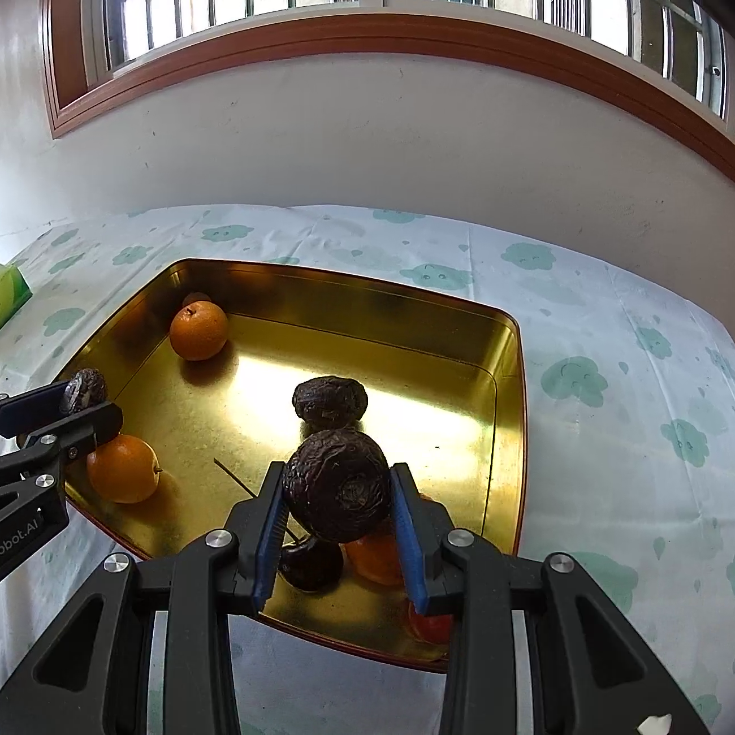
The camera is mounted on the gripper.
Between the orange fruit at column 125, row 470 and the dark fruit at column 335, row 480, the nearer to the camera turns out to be the dark fruit.
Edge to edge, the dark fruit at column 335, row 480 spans 3 cm.
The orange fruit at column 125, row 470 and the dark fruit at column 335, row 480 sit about 11 cm from each other.
